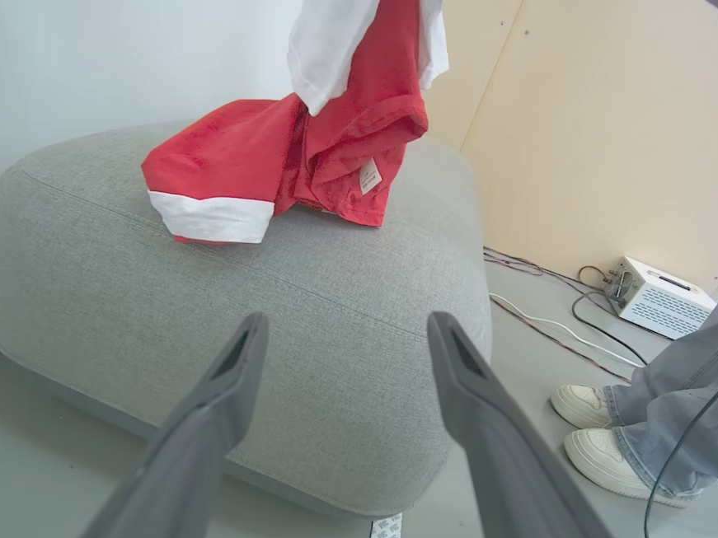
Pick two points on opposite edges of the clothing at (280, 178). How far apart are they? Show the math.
Actual size ≈ 23.8 cm
Opposite edges: (186, 239), (419, 88)
Size in pixels = √((419 - 186)² + (239 - 88)²) = 278 px
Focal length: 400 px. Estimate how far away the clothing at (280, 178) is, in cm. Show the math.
Distance = focal length × actual size / size in pixels = 400 × 23.8 / 278 = 34.2 cm
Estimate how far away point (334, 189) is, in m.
0.411
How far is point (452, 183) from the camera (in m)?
0.762
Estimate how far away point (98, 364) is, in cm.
42.8
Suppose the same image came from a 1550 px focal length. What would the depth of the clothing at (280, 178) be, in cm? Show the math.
Distance = focal length × actual size / size in pixels = 1550 × 23.8 / 278 = 132.7 cm
